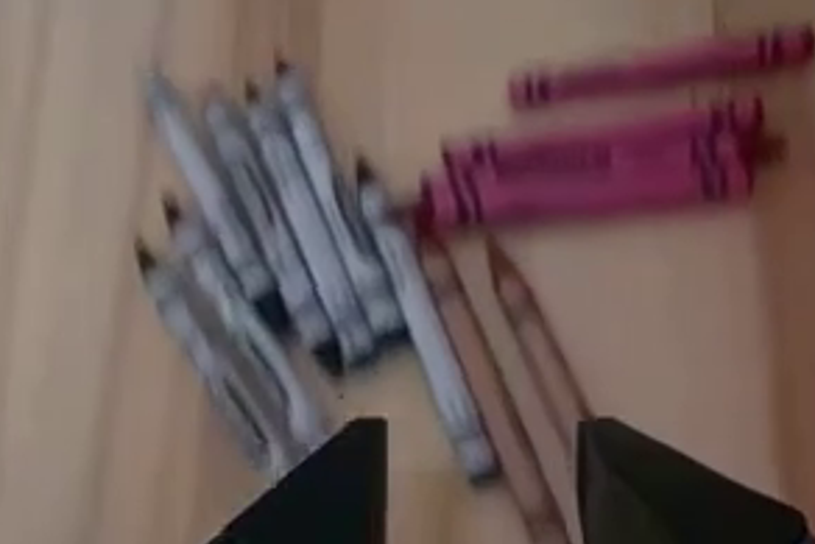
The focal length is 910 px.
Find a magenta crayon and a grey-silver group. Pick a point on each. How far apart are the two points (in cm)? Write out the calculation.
Magenta crayon: pixel (704, 59), depth: about 23.7 cm
Grey-silver group: pixel (288, 266), depth: about 23.2 cm
Offset in the image plane: about 12.1 cm
Depth offset = 23.7 - 23.2 = 0.5 cm
Distance = sqrt(offset in the image plane^2 + depth offset^2) = sqrt(12.1^2 + 0.5^2) = 12.1 cm
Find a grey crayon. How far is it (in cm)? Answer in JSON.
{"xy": [461, 422], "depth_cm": 21.1}
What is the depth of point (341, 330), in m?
0.224
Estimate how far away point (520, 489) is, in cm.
20.5
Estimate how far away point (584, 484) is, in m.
0.104
